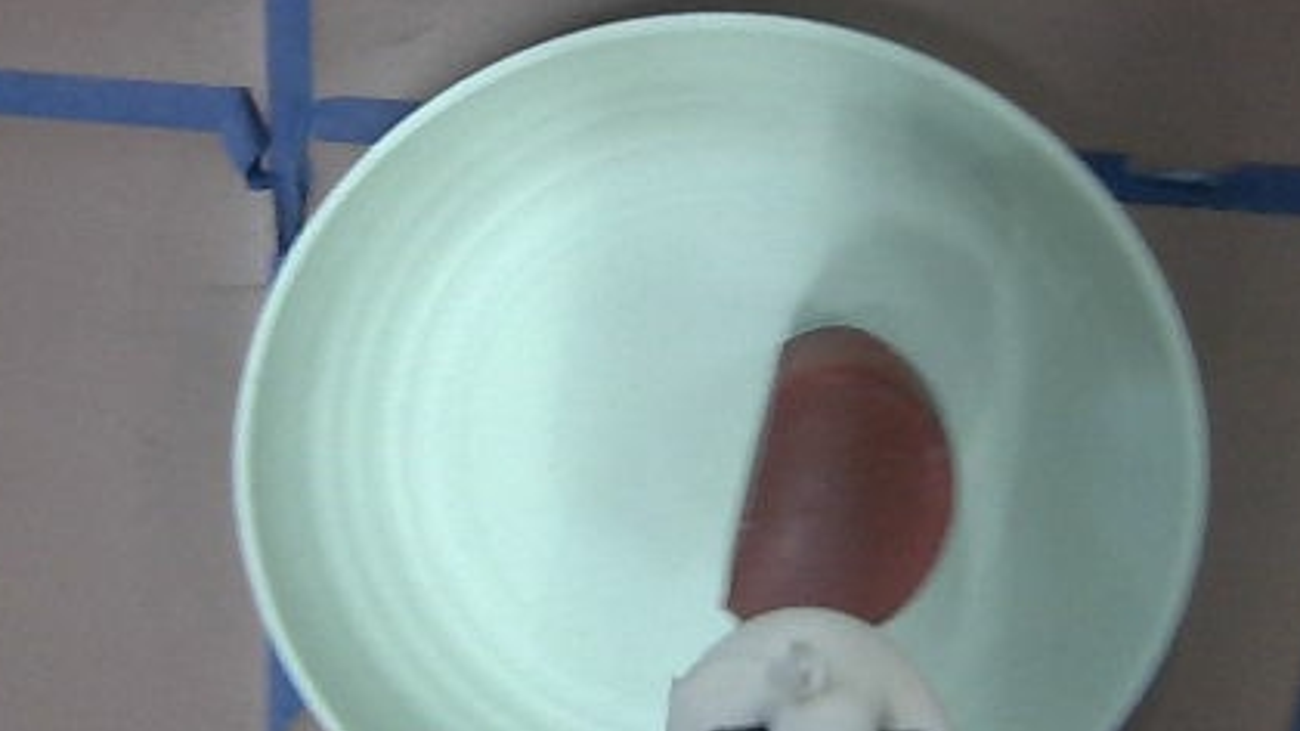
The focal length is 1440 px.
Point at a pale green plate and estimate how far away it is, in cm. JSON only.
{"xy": [521, 332], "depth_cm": 30.8}
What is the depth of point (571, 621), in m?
0.33
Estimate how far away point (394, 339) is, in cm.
30.9
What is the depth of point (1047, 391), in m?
0.30
